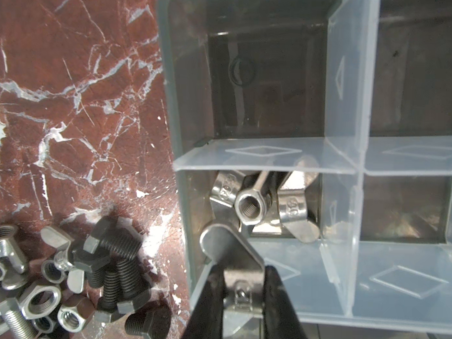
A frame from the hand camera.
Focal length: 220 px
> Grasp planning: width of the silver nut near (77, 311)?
About 2.5 cm.
